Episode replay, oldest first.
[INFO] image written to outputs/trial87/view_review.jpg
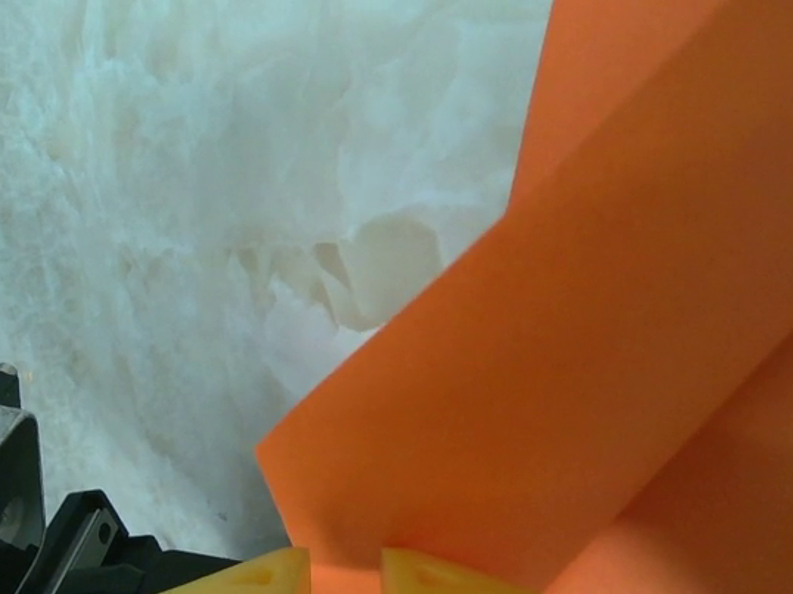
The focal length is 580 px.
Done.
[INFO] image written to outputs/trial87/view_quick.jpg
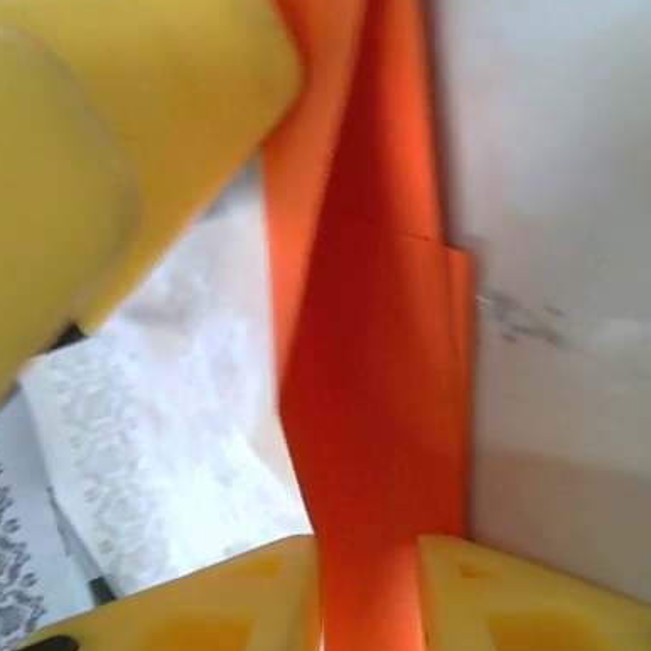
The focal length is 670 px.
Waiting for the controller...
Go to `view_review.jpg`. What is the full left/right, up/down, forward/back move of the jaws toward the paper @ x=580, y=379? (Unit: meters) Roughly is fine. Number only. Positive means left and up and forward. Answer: [-0.03, 0.04, 0.00]
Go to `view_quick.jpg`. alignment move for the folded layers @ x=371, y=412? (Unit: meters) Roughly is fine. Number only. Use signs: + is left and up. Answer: [0.00, 0.02]
